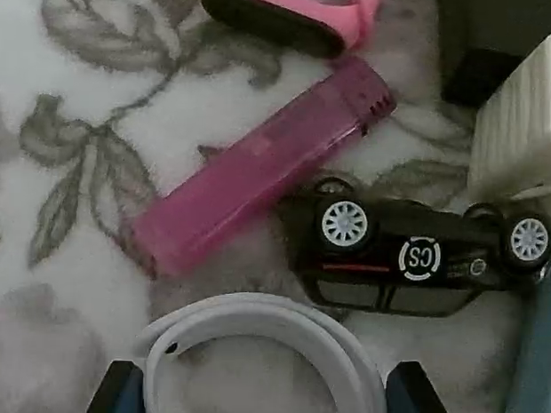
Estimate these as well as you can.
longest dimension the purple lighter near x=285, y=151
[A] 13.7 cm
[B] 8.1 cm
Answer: [B] 8.1 cm
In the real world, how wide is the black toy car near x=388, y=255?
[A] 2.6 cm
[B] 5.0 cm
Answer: [A] 2.6 cm
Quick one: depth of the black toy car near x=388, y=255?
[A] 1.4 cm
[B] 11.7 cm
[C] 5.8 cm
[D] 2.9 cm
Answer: [B] 11.7 cm
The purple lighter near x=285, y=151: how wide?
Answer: 1.9 cm.
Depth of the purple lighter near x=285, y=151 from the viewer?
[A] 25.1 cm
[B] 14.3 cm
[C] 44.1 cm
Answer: [B] 14.3 cm
